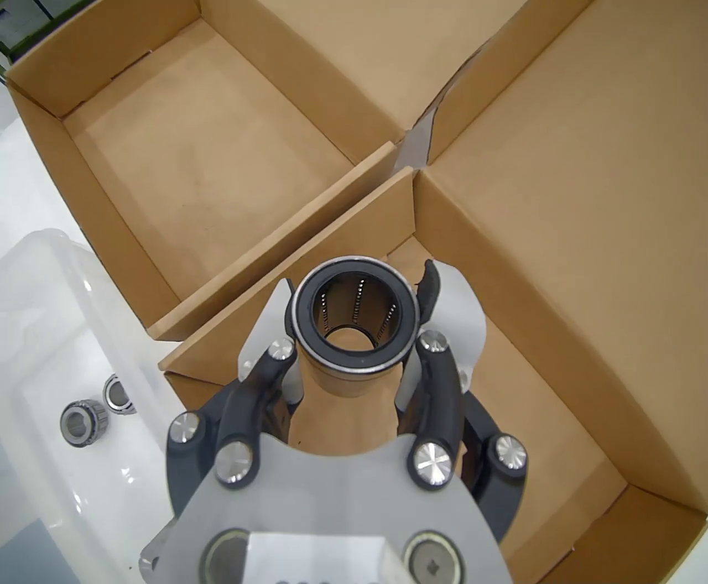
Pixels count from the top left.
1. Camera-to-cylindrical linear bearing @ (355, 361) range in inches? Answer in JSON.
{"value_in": 3.7}
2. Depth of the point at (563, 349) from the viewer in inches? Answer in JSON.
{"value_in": 6.6}
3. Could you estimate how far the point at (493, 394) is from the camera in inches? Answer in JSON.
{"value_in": 8.2}
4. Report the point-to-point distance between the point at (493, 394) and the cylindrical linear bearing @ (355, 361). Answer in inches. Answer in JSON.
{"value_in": 7.0}
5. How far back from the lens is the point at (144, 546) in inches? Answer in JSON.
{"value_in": 7.7}
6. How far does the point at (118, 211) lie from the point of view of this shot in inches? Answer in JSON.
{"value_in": 9.7}
